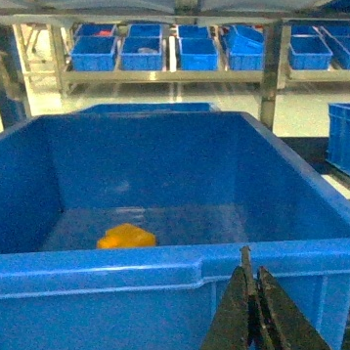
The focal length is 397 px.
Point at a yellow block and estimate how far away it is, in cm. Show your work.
Location: (125, 237)
Edges: (102, 237), (153, 234)
Span in pixels = √((153 - 102)² + (237 - 234)²) = 51 px
Physical span ≈ 6.9 cm
Depth = focal length × physical span / span in pixels = 397 × 6.9 / 51 = 53.7 cm
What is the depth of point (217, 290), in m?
0.226
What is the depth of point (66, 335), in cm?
22.9
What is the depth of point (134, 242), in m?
0.515
